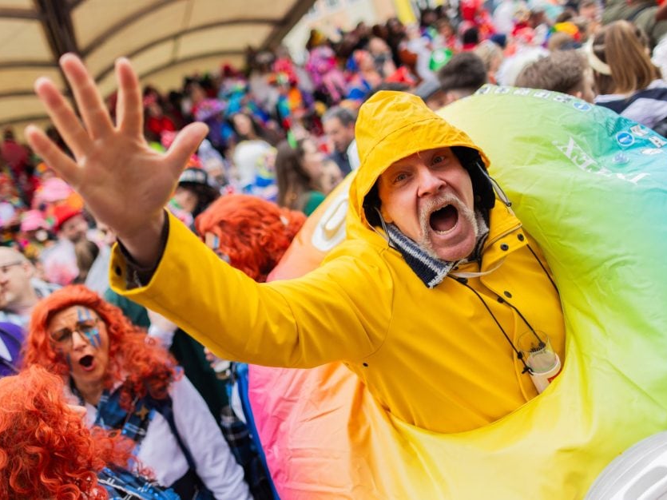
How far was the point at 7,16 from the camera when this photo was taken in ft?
21.6

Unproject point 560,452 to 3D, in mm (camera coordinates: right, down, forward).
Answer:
(595, 531, 1517)

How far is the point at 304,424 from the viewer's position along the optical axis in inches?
81.2

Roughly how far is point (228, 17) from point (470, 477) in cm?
1023

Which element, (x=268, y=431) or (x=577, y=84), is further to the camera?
(x=577, y=84)

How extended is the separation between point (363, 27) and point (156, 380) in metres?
8.37

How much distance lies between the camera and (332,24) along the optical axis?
135 ft

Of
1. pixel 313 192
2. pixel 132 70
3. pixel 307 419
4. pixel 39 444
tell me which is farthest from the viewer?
pixel 313 192

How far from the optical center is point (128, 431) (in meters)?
2.08

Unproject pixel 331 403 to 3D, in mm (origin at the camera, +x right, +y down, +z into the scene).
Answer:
(-6, 546, 2057)

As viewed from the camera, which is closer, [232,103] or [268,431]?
[268,431]

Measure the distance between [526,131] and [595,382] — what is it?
0.88 metres

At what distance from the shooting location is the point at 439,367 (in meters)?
1.59

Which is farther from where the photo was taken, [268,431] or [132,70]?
[268,431]

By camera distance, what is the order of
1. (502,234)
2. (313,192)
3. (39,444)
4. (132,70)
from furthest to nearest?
(313,192)
(502,234)
(39,444)
(132,70)

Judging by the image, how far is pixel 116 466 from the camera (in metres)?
1.80

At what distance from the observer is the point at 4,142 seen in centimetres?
910

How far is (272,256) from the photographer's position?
8.79ft

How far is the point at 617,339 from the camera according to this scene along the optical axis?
1634mm

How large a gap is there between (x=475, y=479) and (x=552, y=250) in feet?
2.44

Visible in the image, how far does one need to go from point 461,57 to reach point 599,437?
267 centimetres

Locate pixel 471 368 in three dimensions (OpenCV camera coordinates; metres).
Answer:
(0.39, 0.33, 1.63)

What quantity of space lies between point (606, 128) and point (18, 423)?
2.04 meters
